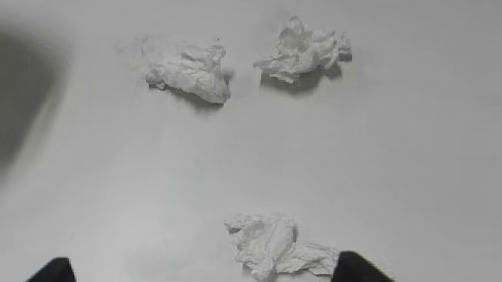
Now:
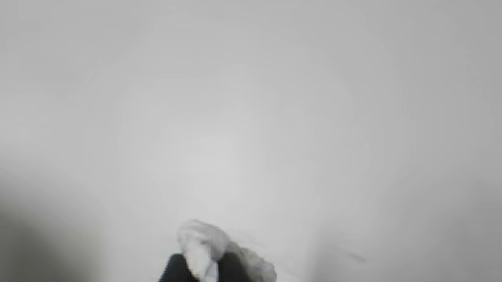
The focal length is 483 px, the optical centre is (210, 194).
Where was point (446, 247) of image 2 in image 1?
[296, 43]
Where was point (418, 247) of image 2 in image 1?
[283, 44]
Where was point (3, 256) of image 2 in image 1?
[52, 61]
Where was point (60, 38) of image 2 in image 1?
out of view
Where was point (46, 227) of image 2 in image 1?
[81, 45]
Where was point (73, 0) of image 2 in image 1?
out of view
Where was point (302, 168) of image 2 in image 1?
[227, 12]
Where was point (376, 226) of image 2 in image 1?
[263, 36]
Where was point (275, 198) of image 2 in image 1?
[212, 26]
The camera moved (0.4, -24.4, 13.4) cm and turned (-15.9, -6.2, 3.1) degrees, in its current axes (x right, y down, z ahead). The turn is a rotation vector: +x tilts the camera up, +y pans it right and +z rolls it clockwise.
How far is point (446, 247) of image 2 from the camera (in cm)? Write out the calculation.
Match in image 1: (296, 43)
Lens distortion: small
Corrected for the turn = (296, 43) rotated by (15.9, 6.2, -3.1) degrees = (354, -137)
Disparity in y = -137 - 247 = -384 px
Pixels from centre = -137 - 194 = -331 px
Depth = (focal length × move down - pixels from centre × move ahead) / disparity = (483 × (-24.4) - (-331) × 13.4) / (-384) = (-11785.2 - (-4435.4)) / (-384) = -7349.8 / (-384) = 19.1 cm
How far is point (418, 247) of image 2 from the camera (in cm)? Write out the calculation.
Match in image 1: (283, 44)
Lens distortion: small
Corrected for the turn = (283, 44) rotated by (15.9, 6.2, -3.1) degrees = (339, -134)
Disparity in y = -134 - 247 = -381 px
Pixels from centre = -134 - 194 = -328 px
Depth = (focal length × move down - pixels from centre × move ahead) / disparity = (483 × (-24.4) - (-328) × 13.4) / (-381) = (-11785.2 - (-4395.2)) / (-381) = -7390 / (-381) = 19.4 cm
